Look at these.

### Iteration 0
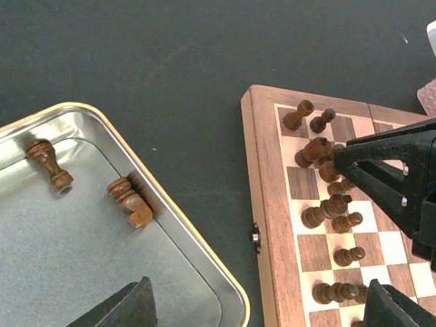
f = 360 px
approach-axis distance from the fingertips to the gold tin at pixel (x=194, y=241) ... 0.121 metres

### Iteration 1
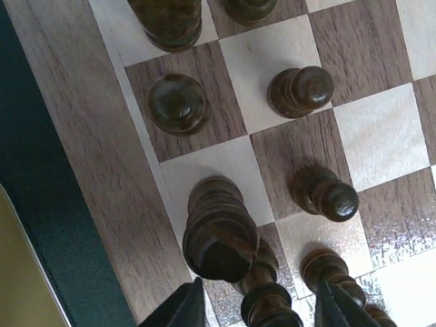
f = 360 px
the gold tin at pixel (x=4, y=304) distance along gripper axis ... 0.007 metres
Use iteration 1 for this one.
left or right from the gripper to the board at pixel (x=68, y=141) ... Left
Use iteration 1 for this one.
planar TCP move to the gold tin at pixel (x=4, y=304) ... Left 0.079 metres, then down 0.010 metres
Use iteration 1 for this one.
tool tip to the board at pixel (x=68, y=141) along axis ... 0.029 metres
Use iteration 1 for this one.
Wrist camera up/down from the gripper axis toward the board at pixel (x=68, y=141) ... Up
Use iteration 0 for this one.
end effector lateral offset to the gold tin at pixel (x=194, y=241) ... Left 0.045 metres
